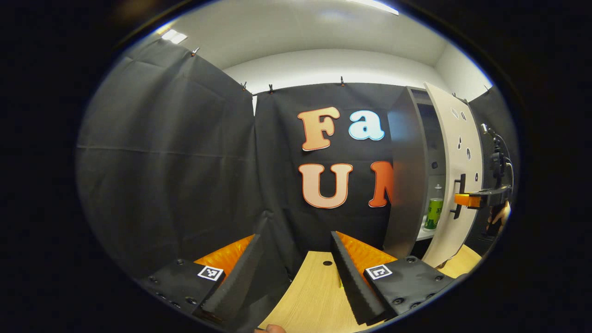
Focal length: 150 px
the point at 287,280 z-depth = 38.9 inches
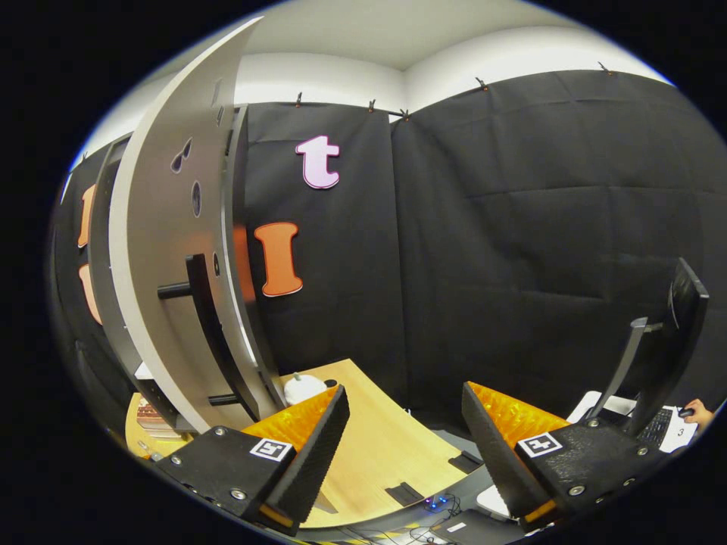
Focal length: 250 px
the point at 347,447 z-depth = 20.8 inches
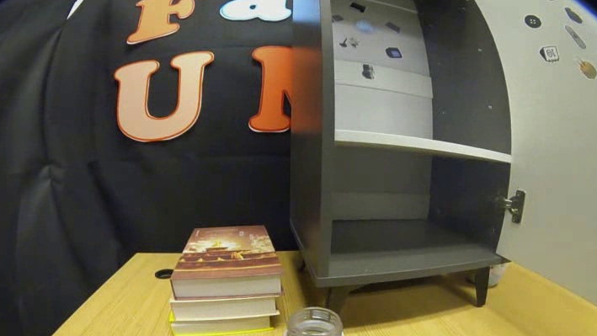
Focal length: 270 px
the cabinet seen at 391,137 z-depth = 13.1 inches
